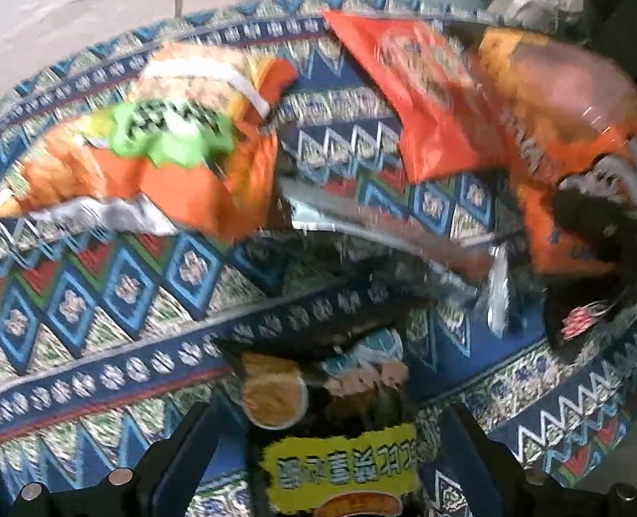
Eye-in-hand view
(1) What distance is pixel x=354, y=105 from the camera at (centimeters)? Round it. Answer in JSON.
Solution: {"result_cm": 22}
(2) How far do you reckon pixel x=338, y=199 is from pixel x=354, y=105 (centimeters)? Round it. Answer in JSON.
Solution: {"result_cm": 9}
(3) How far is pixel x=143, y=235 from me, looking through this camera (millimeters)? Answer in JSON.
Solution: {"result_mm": 169}
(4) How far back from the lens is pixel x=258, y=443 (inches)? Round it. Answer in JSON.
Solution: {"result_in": 4}
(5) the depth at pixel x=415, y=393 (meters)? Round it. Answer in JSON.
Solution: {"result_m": 0.16}
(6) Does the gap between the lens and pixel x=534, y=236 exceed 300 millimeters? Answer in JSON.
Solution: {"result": false}
